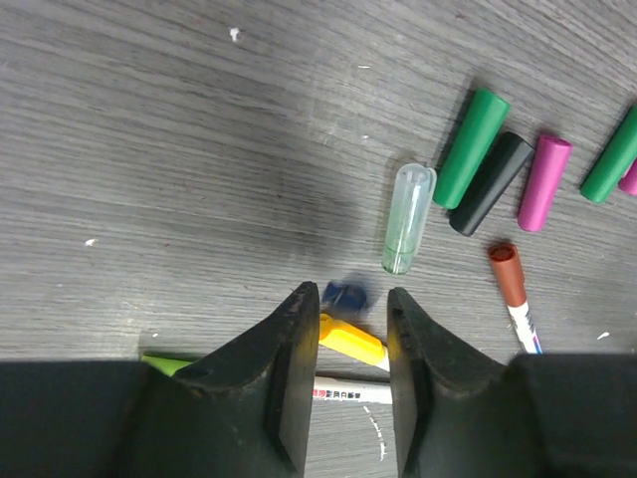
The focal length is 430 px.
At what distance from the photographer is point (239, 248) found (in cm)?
14.9

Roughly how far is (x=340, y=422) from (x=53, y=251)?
6.85 inches

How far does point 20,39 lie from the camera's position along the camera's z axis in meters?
0.099

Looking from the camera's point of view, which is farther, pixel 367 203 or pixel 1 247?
pixel 367 203

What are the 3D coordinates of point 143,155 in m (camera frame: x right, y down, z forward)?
(-0.047, -0.023, 0.121)

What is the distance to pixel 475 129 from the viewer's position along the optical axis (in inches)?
5.33

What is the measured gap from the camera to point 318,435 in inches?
9.51

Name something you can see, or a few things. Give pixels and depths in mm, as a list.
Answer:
- tabletop (135,150): 120 mm
- yellow-capped pen (352,341): 181 mm

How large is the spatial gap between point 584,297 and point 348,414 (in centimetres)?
15.6

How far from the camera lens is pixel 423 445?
60 mm

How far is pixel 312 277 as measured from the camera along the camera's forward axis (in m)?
0.167

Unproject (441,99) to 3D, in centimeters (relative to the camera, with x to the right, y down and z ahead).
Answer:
(4.0, -4.5, 13.6)

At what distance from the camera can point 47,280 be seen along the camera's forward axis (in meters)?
0.135

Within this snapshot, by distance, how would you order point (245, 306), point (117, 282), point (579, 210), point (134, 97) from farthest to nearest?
point (579, 210), point (245, 306), point (117, 282), point (134, 97)

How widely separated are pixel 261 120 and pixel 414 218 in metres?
0.063

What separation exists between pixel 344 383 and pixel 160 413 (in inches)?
7.01

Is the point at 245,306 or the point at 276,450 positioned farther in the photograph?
the point at 245,306

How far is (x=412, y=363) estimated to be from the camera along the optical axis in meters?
0.079
